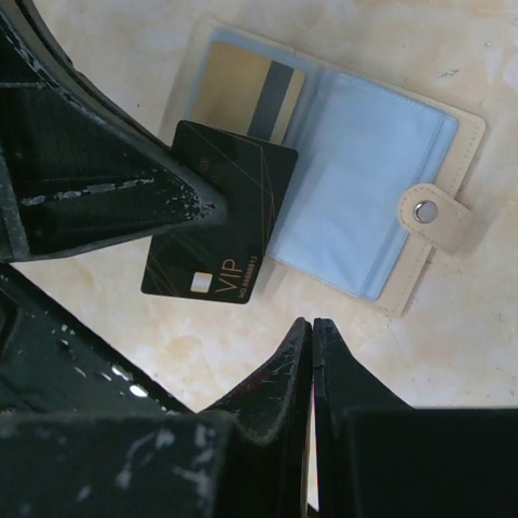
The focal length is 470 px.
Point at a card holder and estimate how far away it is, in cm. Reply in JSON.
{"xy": [386, 145], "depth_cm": 22.5}
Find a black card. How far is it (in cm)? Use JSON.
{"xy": [205, 259], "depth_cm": 22.1}
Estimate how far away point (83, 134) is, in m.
0.167
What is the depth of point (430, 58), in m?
0.220
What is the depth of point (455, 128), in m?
0.219
